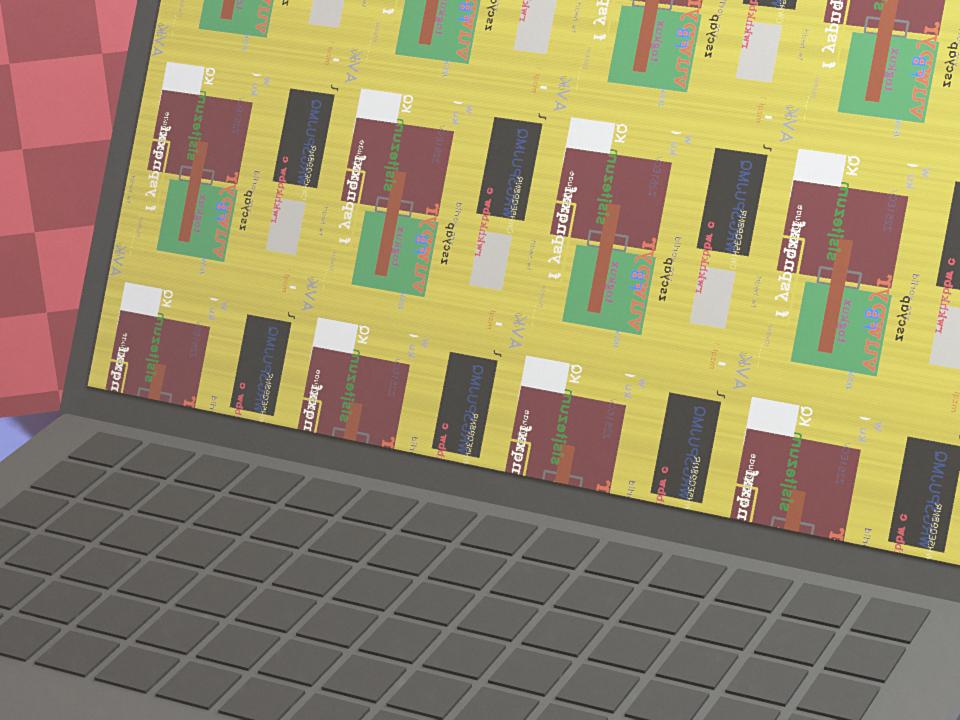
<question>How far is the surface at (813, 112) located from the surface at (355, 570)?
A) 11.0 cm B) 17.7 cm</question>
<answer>B</answer>
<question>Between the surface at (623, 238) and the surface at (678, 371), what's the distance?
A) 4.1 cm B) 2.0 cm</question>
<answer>A</answer>
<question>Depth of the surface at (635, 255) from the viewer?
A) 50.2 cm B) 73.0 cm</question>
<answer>B</answer>
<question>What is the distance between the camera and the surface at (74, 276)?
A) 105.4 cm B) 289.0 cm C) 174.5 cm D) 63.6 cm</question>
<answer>A</answer>
